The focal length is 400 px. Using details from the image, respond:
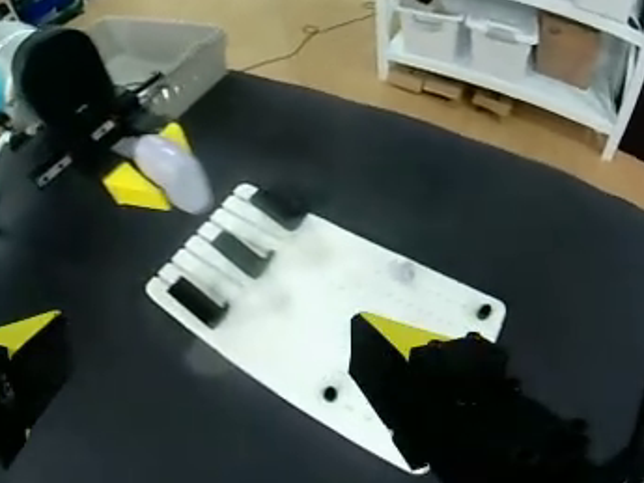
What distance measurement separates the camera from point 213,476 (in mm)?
263

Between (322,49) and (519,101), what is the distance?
43.06 inches

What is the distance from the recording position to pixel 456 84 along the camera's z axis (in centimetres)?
164.1

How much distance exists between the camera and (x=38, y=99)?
21.3 cm

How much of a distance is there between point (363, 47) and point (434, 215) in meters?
1.863

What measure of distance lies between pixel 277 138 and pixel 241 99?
0.345 ft

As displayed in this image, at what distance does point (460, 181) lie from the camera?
0.413m

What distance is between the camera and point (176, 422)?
288 mm

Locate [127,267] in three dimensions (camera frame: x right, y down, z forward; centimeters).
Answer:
(-19.6, 3.1, 37.0)

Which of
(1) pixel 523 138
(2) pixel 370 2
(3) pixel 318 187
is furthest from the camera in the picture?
(2) pixel 370 2

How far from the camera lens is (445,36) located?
1.439 metres

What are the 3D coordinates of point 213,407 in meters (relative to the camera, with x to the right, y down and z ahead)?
(-0.080, 0.139, 0.296)

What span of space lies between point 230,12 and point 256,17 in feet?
0.868

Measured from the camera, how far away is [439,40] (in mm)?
1465

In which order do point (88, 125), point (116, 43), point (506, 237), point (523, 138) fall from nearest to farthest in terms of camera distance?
point (88, 125) < point (506, 237) < point (116, 43) < point (523, 138)

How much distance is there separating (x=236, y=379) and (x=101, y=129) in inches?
8.98

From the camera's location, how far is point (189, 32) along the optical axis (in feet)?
1.761

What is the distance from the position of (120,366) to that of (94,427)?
65 millimetres

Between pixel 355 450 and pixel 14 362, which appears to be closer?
pixel 14 362

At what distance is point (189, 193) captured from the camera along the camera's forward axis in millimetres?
221

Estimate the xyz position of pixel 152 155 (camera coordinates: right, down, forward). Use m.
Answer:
(-0.099, -0.050, 0.212)

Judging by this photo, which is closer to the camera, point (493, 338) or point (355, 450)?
point (355, 450)

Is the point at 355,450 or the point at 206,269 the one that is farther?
the point at 206,269
